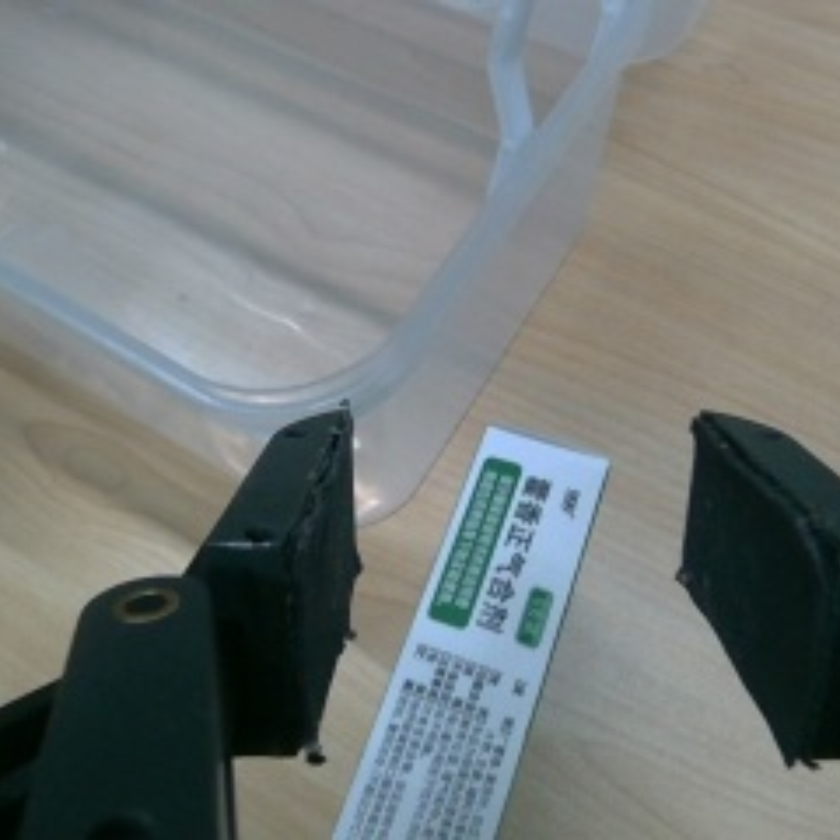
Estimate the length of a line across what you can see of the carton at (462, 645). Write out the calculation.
Actual size ≈ 2.6 cm
Opposite edges: (411, 627), (543, 675)
Size in pixels = √((543 - 411)² + (675 - 627)²) = 140 px
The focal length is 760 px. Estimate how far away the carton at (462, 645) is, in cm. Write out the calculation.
Distance from the camera = focal length × actual size / size in pixels = 760 × 2.6 / 140 = 14.1 cm
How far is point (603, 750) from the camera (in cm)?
22.2
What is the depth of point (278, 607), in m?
0.073
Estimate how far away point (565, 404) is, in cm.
26.9
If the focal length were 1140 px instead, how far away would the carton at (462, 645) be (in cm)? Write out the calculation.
Distance from the camera = focal length × actual size / size in pixels = 1140 × 2.6 / 140 = 21.2 cm
